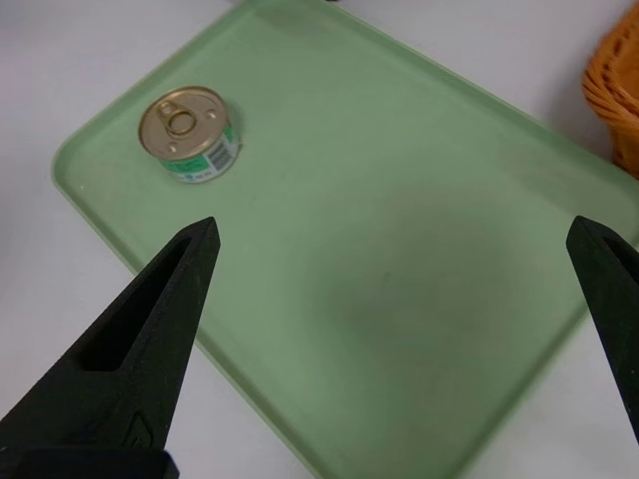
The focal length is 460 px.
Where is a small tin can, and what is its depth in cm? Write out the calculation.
Location: (187, 134)
Edge pixels: (167, 93), (210, 178)
Span in the image = sqrt((210 - 167)**2 + (178 - 93)**2) = 95 px
Actual span ~ 7.3 cm
Distance = focal length * actual span / span in the image = 460 * 7.3 / 95 = 35.3 cm
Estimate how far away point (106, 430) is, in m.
0.06
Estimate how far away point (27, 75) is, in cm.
42.8
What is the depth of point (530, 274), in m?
0.29
